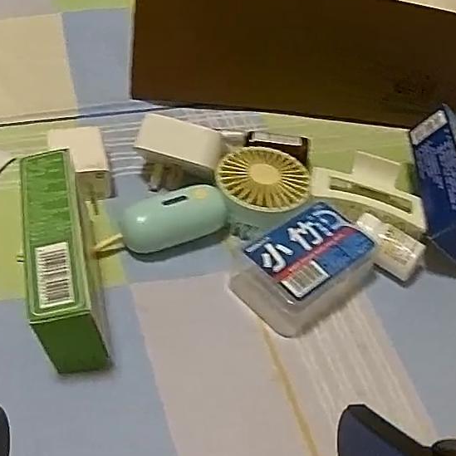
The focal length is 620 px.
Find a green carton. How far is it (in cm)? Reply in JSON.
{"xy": [66, 321], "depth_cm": 29.1}
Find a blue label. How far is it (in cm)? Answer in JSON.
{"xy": [316, 242], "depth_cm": 36.7}
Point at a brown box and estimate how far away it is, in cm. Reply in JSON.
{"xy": [265, 2], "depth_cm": 42.3}
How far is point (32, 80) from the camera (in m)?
0.506
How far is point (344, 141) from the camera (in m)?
0.490
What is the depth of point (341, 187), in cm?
42.1
